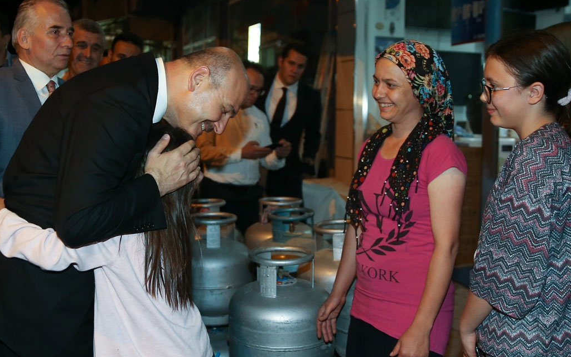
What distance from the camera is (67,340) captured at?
1.81 m

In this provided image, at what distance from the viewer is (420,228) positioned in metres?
2.06

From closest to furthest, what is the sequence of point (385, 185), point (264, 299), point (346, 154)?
point (385, 185) → point (264, 299) → point (346, 154)

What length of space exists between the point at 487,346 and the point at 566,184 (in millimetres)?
541

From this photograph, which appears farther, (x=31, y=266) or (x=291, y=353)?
(x=291, y=353)

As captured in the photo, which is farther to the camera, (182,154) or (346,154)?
(346,154)

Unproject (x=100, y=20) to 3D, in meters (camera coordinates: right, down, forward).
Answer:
(-5.59, -4.77, 18.19)

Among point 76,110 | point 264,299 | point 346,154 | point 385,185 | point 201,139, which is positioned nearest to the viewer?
point 76,110

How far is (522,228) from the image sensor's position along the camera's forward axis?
1.64 m

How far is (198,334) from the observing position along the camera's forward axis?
1818 mm

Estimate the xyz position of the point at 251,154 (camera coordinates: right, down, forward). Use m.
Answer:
(-0.25, -0.18, 4.48)

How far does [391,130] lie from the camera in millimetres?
2333

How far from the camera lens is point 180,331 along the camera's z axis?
1751 millimetres

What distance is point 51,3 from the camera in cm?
273

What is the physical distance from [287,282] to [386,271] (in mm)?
622

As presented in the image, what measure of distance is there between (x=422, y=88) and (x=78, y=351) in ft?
4.67

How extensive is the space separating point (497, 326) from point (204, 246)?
1758 millimetres

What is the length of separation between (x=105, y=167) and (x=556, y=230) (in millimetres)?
1236

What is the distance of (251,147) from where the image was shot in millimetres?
4471

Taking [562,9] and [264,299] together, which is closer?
[264,299]

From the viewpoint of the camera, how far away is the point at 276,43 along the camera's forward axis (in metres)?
7.53

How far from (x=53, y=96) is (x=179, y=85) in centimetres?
36

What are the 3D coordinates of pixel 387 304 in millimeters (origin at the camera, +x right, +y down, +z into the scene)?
(364, 450, 2107)
